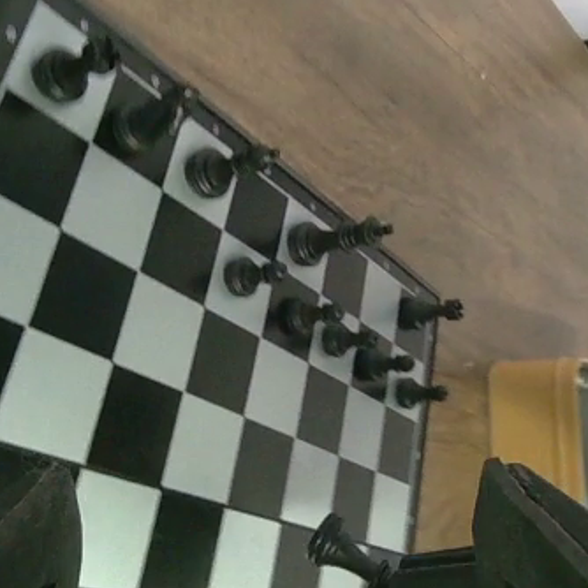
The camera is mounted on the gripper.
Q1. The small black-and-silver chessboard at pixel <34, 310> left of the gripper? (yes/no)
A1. Yes.

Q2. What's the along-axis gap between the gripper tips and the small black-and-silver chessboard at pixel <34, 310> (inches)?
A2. 4.1 in ahead.

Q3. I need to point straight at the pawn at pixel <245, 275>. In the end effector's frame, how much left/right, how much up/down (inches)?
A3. Move the gripper 0.5 in left and 1.7 in down.

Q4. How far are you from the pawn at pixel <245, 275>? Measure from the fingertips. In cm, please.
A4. 16.6 cm from the fingertips.

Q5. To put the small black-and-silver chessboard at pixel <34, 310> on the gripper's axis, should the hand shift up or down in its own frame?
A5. The gripper should go down.

